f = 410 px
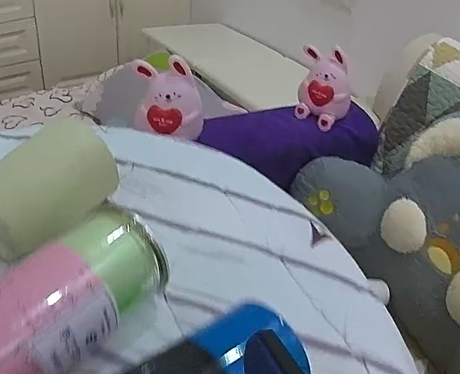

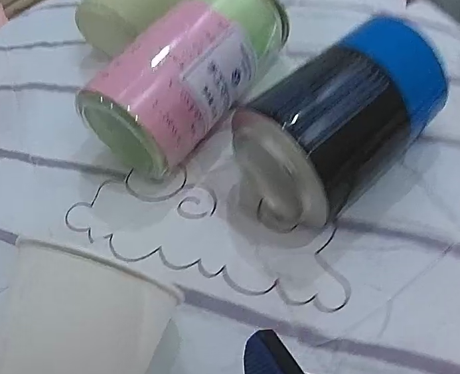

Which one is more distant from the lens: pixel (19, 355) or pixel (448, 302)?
Pixel (448, 302).

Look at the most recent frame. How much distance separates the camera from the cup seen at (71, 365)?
0.4 ft.

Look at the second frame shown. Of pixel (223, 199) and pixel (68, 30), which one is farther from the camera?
Pixel (68, 30).

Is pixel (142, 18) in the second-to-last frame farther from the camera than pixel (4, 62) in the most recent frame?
Yep.

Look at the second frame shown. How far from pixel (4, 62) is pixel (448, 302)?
1.3 ft.

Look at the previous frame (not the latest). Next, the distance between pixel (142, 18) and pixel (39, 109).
2.8 ft.

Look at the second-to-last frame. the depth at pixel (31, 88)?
5.9 ft.

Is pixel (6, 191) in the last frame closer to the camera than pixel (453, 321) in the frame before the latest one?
Yep.

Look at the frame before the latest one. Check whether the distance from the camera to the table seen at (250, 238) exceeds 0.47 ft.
Yep.

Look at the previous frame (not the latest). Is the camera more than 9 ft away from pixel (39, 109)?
Nope.

